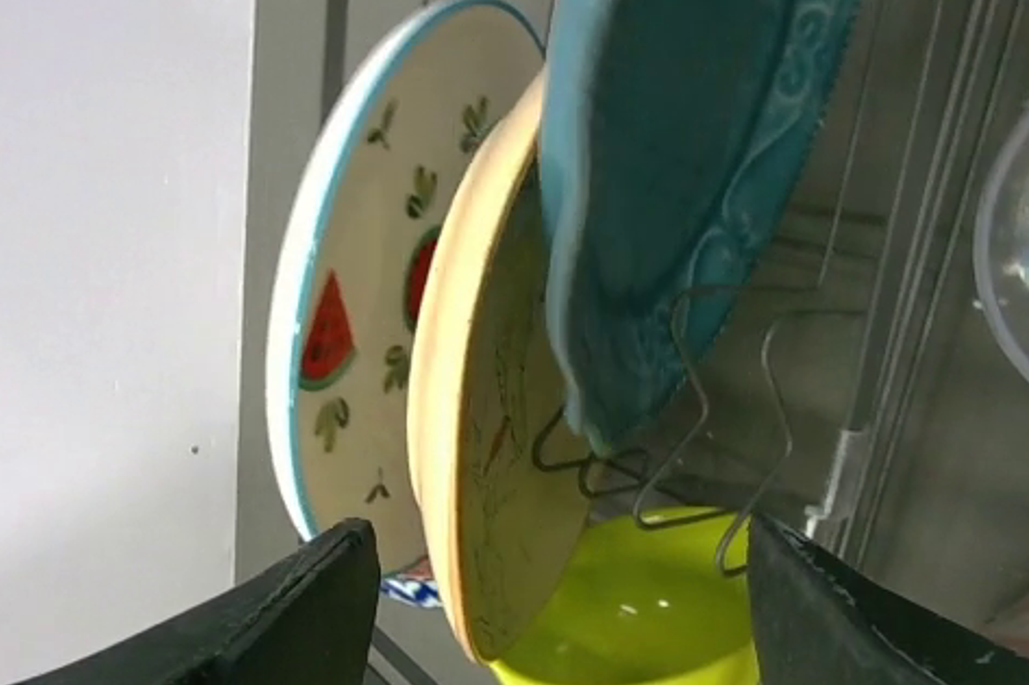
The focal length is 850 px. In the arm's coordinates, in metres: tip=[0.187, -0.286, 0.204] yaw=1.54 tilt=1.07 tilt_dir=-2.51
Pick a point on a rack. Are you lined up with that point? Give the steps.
Rack: at (762, 433)
Going straight down, the gripper lands at: (1007, 443)
Gap right in the picture ≈ -0.093 m
Gap up in the picture ≈ -0.004 m
Picture right, in the arm's axes = (cos(yaw), sin(yaw)) = (cos(1.54), sin(1.54)) = (0.031, 1.000)
Picture up, in the arm's axes = (-sin(yaw), cos(yaw)) = (-1.000, 0.031)
Move = gap right × picture right + gap up × picture up = -0.093 × (0.031, 1.000) + (-0.004) × (-1.000, 0.031) = (0.001, -0.093) m
Target = tip + move = (0.187, -0.286) + (0.001, -0.093) = (0.188, -0.379) m
Length of the move = √(0.001² + (-0.093)²) = 0.093 m
Lined up (within 0.02 m)? 0.093 ≥ 0.02, so no
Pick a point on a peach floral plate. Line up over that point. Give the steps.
Peach floral plate: at (418, 107)
Going straight down, the gripper lands at: (1007, 443)
Gap right in the picture ≈ -0.128 m
Gap up in the picture ≈ 0.108 m
Picture right, in the arm's axes = (cos(yaw), sin(yaw)) = (cos(1.54), sin(1.54)) = (0.031, 1.000)
Picture up, in the arm's axes = (-sin(yaw), cos(yaw)) = (-1.000, 0.031)
Move = gap right × picture right + gap up × picture up = -0.128 × (0.031, 1.000) + 0.108 × (-1.000, 0.031) = (-0.112, -0.125) m
Target = tip + move = (0.187, -0.286) + (-0.112, -0.125) = (0.075, -0.411) m
Length of the move = √((-0.112)² + (-0.125)²) = 0.168 m
Already lined up (within 0.02 m)? 0.168 ≥ 0.02, so no
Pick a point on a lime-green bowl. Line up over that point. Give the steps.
Lime-green bowl: at (636, 673)
Going straight down, the gripper lands at: (1007, 443)
Gap right in the picture ≈ -0.063 m
Gap up in the picture ≈ -0.067 m
Picture right, in the arm's axes = (cos(yaw), sin(yaw)) = (cos(1.54), sin(1.54)) = (0.031, 1.000)
Picture up, in the arm's axes = (-sin(yaw), cos(yaw)) = (-1.000, 0.031)
Move = gap right × picture right + gap up × picture up = -0.063 × (0.031, 1.000) + (-0.067) × (-1.000, 0.031) = (0.065, -0.065) m
Target = tip + move = (0.187, -0.286) + (0.065, -0.065) = (0.252, -0.351) m
Length of the move = √(0.065² + (-0.065)²) = 0.092 m
Already lined up (within 0.02 m)? 0.092 ≥ 0.02, so no
